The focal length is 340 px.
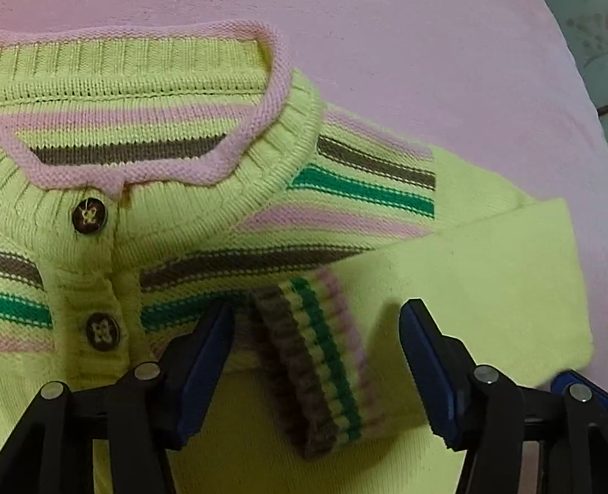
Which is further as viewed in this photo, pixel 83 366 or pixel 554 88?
pixel 554 88

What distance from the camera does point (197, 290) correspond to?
0.357 ft

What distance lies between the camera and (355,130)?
0.14m

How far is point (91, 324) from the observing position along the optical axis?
0.299 feet

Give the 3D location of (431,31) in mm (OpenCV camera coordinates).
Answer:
(87, -146, 190)

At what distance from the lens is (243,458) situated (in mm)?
108

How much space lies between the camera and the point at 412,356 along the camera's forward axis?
0.344 feet

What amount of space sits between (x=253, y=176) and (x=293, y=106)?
32 millimetres

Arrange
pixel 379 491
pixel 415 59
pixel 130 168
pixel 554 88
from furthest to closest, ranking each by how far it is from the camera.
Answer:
pixel 554 88 > pixel 415 59 > pixel 379 491 > pixel 130 168

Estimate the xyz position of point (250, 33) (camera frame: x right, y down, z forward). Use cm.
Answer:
(-2.3, -9.0, 12.4)

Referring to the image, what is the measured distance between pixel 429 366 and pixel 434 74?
17.1 cm

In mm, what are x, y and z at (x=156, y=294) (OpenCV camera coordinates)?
(-47, 16, 103)

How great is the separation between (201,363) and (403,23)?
21.7 centimetres

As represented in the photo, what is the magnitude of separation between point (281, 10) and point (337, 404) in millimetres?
179

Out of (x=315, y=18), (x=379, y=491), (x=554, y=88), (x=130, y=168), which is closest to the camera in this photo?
(x=130, y=168)

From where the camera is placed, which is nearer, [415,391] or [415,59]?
[415,391]

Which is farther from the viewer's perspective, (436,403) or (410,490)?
(410,490)

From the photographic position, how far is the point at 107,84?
101 millimetres

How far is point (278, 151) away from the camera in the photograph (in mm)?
119

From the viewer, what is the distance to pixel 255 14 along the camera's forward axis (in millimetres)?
136

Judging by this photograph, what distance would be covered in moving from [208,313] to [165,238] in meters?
0.03

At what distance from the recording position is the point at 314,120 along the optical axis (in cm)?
12.7

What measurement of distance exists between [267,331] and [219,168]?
0.190 feet
